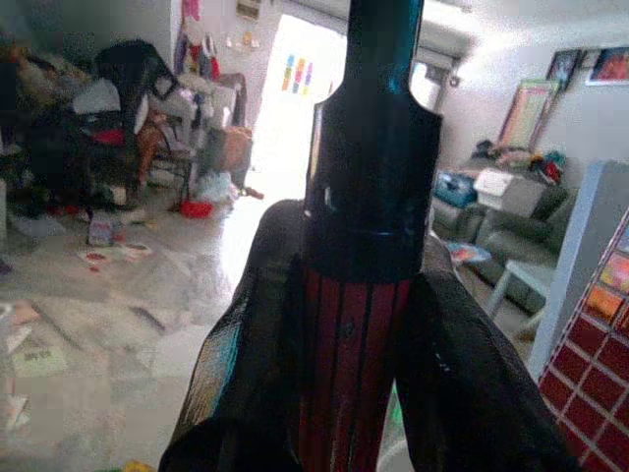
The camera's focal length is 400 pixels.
Query: Is pixel [80, 443] or pixel [554, 377] the nearer one? Answer in JSON.
Result: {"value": "pixel [554, 377]"}
Query: does pixel [357, 241] sit further than 3.3 centimeters away from the lens
Answer in JSON.
Result: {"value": true}
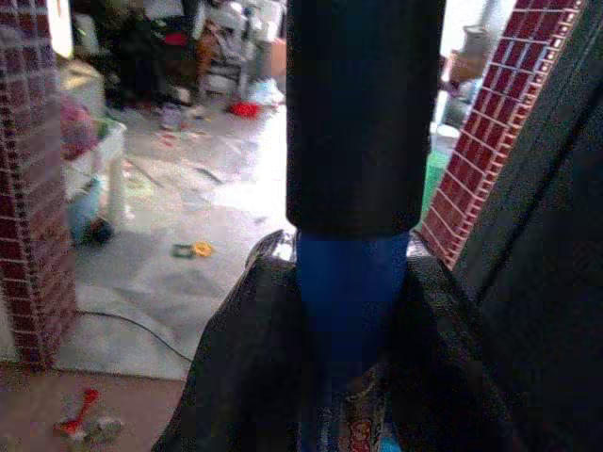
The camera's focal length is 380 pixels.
Query: Is pixel [517, 70] or pixel [116, 380] the nearer one? Answer in JSON.
Result: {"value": "pixel [517, 70]"}
Query: does pixel [480, 276] sit further than 200 centimeters away from the lens
Answer in JSON.
Result: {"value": false}
